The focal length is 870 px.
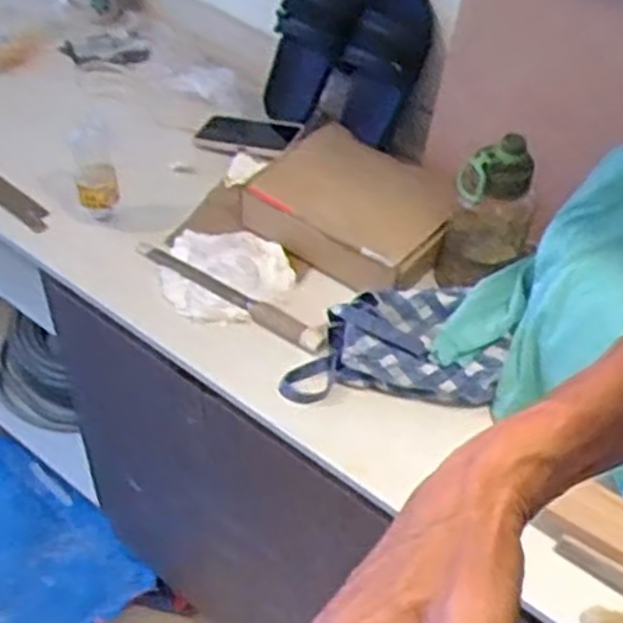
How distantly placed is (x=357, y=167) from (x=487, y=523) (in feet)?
3.52

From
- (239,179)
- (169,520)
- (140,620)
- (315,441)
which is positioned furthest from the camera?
(140,620)

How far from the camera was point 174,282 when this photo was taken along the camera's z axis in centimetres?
123.5

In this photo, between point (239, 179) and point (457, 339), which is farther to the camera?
point (239, 179)

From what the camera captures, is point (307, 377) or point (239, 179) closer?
point (307, 377)

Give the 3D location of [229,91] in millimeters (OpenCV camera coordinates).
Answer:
(-147, -394, 1587)

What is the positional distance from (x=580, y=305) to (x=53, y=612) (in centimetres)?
139.6

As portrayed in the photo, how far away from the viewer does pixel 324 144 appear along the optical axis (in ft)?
4.50

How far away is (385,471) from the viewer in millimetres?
1030

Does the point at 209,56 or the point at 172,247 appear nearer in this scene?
the point at 172,247

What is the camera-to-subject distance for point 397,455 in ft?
3.40

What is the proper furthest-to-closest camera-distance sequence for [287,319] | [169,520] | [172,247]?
[169,520] → [172,247] → [287,319]

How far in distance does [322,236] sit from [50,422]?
1.11 meters

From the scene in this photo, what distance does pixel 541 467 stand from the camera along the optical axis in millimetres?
333

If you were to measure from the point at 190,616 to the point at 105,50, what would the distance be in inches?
46.62

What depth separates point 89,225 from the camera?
134.1 cm

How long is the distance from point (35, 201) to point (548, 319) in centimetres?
80.6

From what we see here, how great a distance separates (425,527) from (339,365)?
809 millimetres

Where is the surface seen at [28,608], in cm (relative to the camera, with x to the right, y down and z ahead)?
(-61.8, 64.8, 189.5)

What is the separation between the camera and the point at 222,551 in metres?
1.53

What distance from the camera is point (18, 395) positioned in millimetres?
2122

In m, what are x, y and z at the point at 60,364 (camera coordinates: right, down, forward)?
(-0.586, 0.124, 2.051)

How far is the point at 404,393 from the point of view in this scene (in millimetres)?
1089
